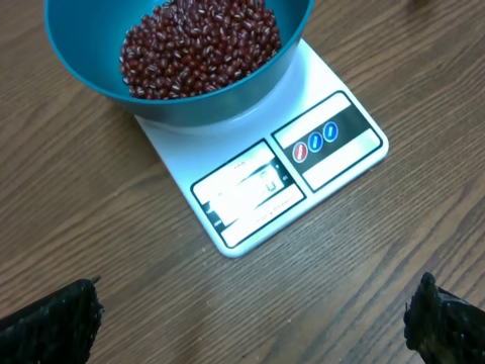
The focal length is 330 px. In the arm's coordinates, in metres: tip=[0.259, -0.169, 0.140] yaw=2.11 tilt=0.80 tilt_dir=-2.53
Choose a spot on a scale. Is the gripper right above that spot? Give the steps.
Scale: at (257, 165)
Spot straight below the gripper: (273, 300)
Offset right in the picture ≈ -0.012 m
Offset up in the picture ≈ 0.096 m
Picture right, in the arm's axes = (cos(yaw), sin(yaw)) = (cos(2.11), sin(2.11)) = (-0.513, 0.858)
Picture up, in the arm's axes = (-sin(yaw), cos(yaw)) = (-0.858, -0.513)
Move = offset right × picture right + offset up × picture up = -0.012 × (-0.513, 0.858) + 0.096 × (-0.858, -0.513) = (-0.076, -0.060) m
Target = tip + move = (0.259, -0.169) + (-0.076, -0.060) = (0.183, -0.229) m
Length of the move = √((-0.076)² + (-0.060)²) = 0.097 m
Lined up (within 0.02 m)? 0.097 ≥ 0.02, so no
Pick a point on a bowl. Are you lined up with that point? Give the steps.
Bowl: at (89, 24)
Spot straight below the gripper: (273, 300)
Offset right in the picture ≈ -0.127 m
Offset up in the picture ≈ 0.183 m
Picture right, in the arm's axes = (cos(yaw), sin(yaw)) = (cos(2.11), sin(2.11)) = (-0.513, 0.858)
Picture up, in the arm's axes = (-sin(yaw), cos(yaw)) = (-0.858, -0.513)
Move = offset right × picture right + offset up × picture up = -0.127 × (-0.513, 0.858) + 0.183 × (-0.858, -0.513) = (-0.092, -0.203) m
Target = tip + move = (0.259, -0.169) + (-0.092, -0.203) = (0.167, -0.372) m
Length of the move = √((-0.092)² + (-0.203)²) = 0.223 m
Lined up (within 0.02 m)? 0.223 ≥ 0.02, so no
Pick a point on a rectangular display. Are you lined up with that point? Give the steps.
Rectangular display: at (249, 191)
Spot straight below the gripper: (273, 300)
Offset right in the picture ≈ -0.018 m
Offset up in the picture ≈ 0.076 m
Picture right, in the arm's axes = (cos(yaw), sin(yaw)) = (cos(2.11), sin(2.11)) = (-0.513, 0.858)
Picture up, in the arm's axes = (-sin(yaw), cos(yaw)) = (-0.858, -0.513)
Move = offset right × picture right + offset up × picture up = -0.018 × (-0.513, 0.858) + 0.076 × (-0.858, -0.513) = (-0.056, -0.054) m
Target = tip + move = (0.259, -0.169) + (-0.056, -0.054) = (0.203, -0.223) m
Length of the move = √((-0.056)² + (-0.054)²) = 0.078 m
Lined up (within 0.02 m)? 0.078 ≥ 0.02, so no
